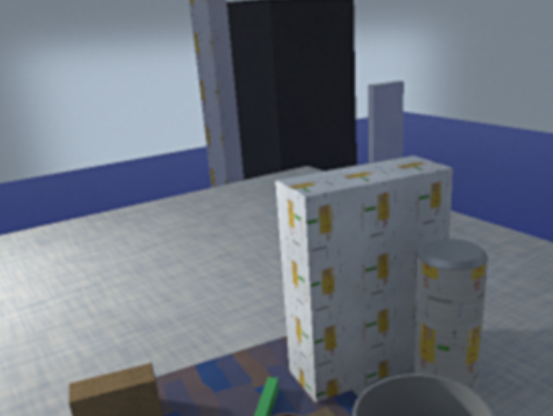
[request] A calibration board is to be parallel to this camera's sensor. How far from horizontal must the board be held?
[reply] approximately 71°
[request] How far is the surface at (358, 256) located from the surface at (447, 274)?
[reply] approximately 7 centimetres
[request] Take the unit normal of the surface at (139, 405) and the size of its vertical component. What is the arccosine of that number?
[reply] approximately 90°
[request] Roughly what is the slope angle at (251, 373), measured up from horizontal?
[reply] approximately 0°
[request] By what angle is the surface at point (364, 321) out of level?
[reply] approximately 90°
